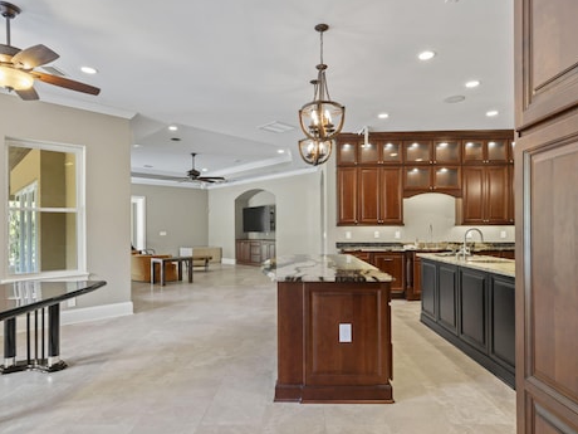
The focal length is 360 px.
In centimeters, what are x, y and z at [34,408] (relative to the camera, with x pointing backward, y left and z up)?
(-246, 175, -132)

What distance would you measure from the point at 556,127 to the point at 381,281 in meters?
1.79

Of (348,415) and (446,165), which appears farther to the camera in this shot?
(446,165)

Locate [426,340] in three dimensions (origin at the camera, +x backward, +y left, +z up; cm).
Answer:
(-387, -151, -135)

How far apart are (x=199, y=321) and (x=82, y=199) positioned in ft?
7.32

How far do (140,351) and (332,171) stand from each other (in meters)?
4.24

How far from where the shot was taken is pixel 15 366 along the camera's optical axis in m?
3.12

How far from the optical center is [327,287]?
8.42 ft

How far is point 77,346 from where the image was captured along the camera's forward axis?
3728 millimetres

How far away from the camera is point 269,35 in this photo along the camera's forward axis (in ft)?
10.2

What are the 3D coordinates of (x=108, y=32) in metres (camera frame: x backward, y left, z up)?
(-3.04, 1.52, 1.55)

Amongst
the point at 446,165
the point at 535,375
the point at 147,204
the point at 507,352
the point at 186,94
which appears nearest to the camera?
the point at 535,375

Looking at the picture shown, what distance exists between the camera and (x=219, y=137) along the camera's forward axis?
6.94 meters

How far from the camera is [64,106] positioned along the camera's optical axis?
4582mm

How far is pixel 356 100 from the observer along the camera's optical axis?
15.4ft

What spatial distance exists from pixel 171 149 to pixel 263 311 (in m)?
4.46

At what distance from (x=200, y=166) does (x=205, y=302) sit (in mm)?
5275

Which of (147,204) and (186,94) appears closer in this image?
(186,94)

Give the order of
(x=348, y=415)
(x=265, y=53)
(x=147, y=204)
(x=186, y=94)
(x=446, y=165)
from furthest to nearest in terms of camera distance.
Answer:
(x=147, y=204)
(x=446, y=165)
(x=186, y=94)
(x=265, y=53)
(x=348, y=415)

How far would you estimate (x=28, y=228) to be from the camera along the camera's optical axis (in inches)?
177

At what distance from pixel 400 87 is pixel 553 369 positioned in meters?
3.98

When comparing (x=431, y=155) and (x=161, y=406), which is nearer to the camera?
(x=161, y=406)

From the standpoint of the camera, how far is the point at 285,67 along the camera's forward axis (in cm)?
369
